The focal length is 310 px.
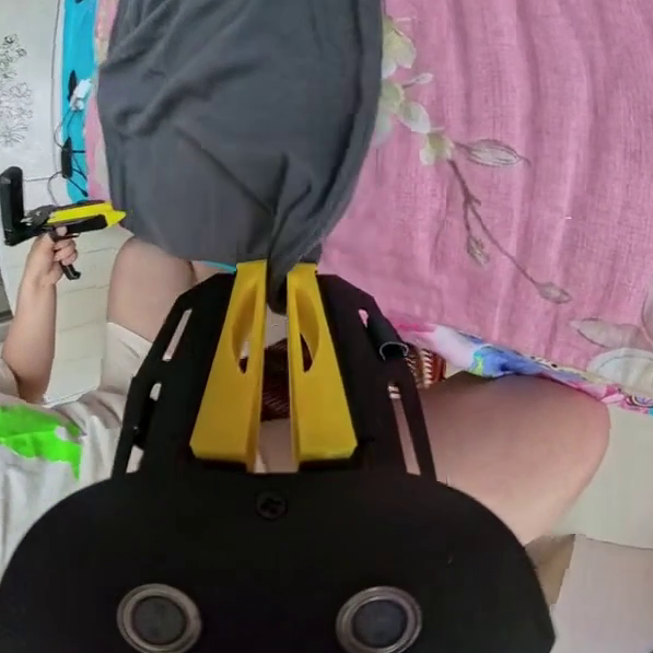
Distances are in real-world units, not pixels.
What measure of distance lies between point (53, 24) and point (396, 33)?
3.774ft

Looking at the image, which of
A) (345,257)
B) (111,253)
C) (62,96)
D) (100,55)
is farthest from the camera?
(111,253)

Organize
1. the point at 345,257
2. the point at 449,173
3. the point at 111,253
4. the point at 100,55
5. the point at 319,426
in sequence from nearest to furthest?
1. the point at 319,426
2. the point at 449,173
3. the point at 345,257
4. the point at 100,55
5. the point at 111,253

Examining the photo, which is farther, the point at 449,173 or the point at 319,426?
the point at 449,173

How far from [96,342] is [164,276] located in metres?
0.946

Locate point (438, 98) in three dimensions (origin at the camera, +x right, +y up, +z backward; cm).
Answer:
(4.8, 8.5, -9.5)

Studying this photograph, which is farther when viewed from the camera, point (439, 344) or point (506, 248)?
point (439, 344)

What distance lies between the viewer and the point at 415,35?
85mm

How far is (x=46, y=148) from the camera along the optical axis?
1.782 ft

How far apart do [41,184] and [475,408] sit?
3.686 feet

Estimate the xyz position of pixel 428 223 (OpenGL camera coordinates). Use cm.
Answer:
(4.4, 4.1, -12.2)

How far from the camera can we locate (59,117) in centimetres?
52.7

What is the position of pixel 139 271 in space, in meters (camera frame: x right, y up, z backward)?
(-0.300, 0.079, -0.424)

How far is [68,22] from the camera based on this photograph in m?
0.363

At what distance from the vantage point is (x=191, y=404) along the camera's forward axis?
0.067 metres

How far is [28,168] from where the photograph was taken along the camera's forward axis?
53.3 centimetres

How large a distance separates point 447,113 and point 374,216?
5.6 cm

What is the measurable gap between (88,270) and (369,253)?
3.992ft

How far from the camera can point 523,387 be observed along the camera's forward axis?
169mm

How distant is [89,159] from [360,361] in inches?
26.33

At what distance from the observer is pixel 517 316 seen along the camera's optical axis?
0.119m

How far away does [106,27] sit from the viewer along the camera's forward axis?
251 millimetres

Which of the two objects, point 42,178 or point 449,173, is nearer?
point 449,173
